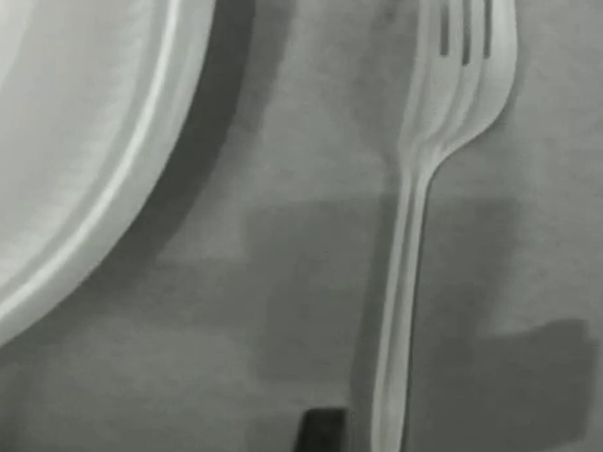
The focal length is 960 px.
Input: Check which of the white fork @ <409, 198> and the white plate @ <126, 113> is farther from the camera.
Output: the white fork
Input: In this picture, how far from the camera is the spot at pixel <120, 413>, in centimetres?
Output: 24.6 centimetres
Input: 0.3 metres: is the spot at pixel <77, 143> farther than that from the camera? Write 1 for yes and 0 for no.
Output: 0
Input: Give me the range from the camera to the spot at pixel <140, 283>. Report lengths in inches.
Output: 9.2 inches
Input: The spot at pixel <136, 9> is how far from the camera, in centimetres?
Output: 18.5 centimetres
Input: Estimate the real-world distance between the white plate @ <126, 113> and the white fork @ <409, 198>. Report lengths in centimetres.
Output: 6.8 centimetres
